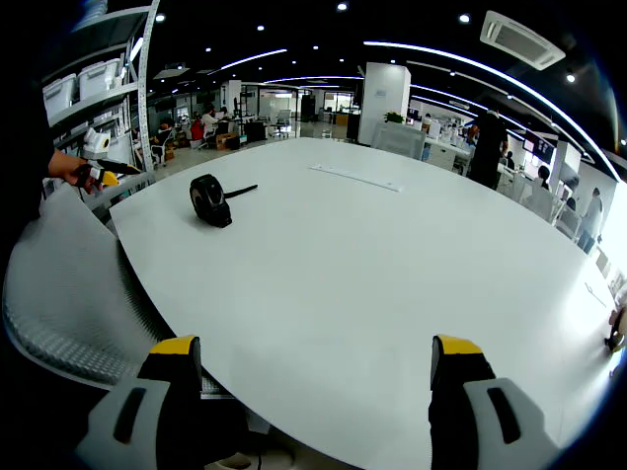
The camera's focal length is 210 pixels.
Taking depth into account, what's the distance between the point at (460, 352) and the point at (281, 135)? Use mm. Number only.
5595
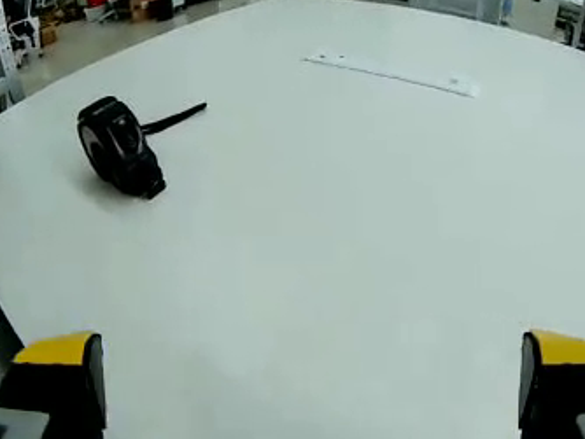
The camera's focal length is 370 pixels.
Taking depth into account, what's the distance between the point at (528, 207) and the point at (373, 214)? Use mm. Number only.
156
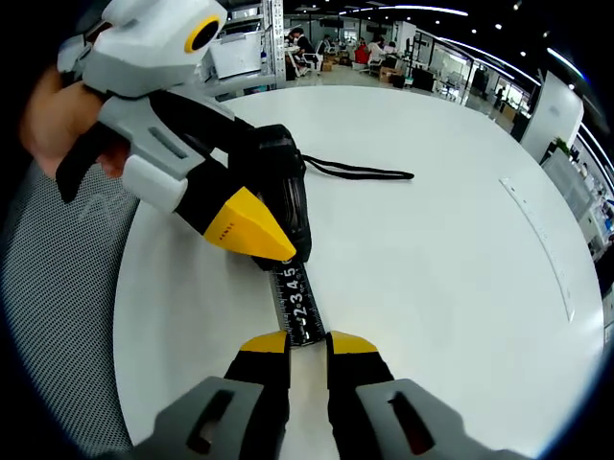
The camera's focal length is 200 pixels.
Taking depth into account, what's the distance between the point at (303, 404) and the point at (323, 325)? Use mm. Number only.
58
